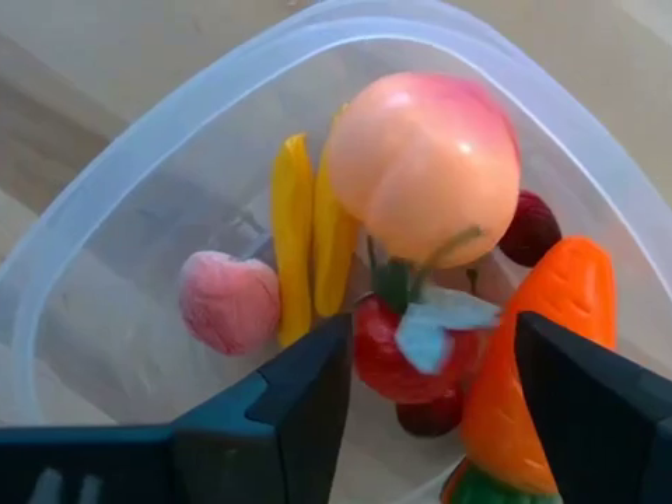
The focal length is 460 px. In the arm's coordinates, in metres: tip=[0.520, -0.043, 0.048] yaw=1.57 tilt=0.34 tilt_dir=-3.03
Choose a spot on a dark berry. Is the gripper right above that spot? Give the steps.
Dark berry: pixel (531, 228)
Going straight down, the gripper lands at: (431, 320)
Gap right in the picture: about 0.031 m
Gap up in the picture: about 0.026 m
Picture right, in the arm's axes = (cos(yaw), sin(yaw)) = (cos(1.57), sin(1.57)) = (0.001, 1.000)
Picture up, in the arm's axes = (-sin(yaw), cos(yaw)) = (-1.000, 0.001)
Move = gap right * picture right + gap up * picture up = 0.031 * (0.001, 1.000) + 0.026 * (-1.000, 0.001) = (-0.026, 0.031) m
Goal = tip + move = (0.520, -0.043) + (-0.026, 0.031) = (0.494, -0.012) m
Distance to move = sqrt((-0.026)^2 + 0.031^2) = 0.040 m
Lined up (within 0.02 m)? 0.040 >= 0.02, so no
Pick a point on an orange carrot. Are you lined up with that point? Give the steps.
Orange carrot: pixel (504, 399)
Going straight down, the gripper lands at: (431, 320)
Gap right in the picture: about 0.020 m
Gap up in the picture: about -0.021 m
Picture right, in the arm's axes = (cos(yaw), sin(yaw)) = (cos(1.57), sin(1.57)) = (0.001, 1.000)
Picture up, in the arm's axes = (-sin(yaw), cos(yaw)) = (-1.000, 0.001)
Move = gap right * picture right + gap up * picture up = 0.020 * (0.001, 1.000) + (-0.021) * (-1.000, 0.001) = (0.021, 0.020) m
Goal = tip + move = (0.520, -0.043) + (0.021, 0.020) = (0.541, -0.023) m
Distance to move = sqrt(0.021^2 + 0.020^2) = 0.029 m
Lined up (within 0.02 m)? 0.029 >= 0.02, so no
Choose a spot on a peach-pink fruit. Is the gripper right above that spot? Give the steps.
Peach-pink fruit: pixel (422, 160)
Going straight down, the gripper lands at: (431, 320)
Gap right in the picture: about -0.003 m
Gap up in the picture: about 0.041 m
Picture right, in the arm's axes = (cos(yaw), sin(yaw)) = (cos(1.57), sin(1.57)) = (0.001, 1.000)
Picture up, in the arm's axes = (-sin(yaw), cos(yaw)) = (-1.000, 0.001)
Move = gap right * picture right + gap up * picture up = -0.003 * (0.001, 1.000) + 0.041 * (-1.000, 0.001) = (-0.041, -0.003) m
Goal = tip + move = (0.520, -0.043) + (-0.041, -0.003) = (0.479, -0.046) m
Distance to move = sqrt((-0.041)^2 + (-0.003)^2) = 0.041 m
Lined up (within 0.02 m)? 0.041 >= 0.02, so no
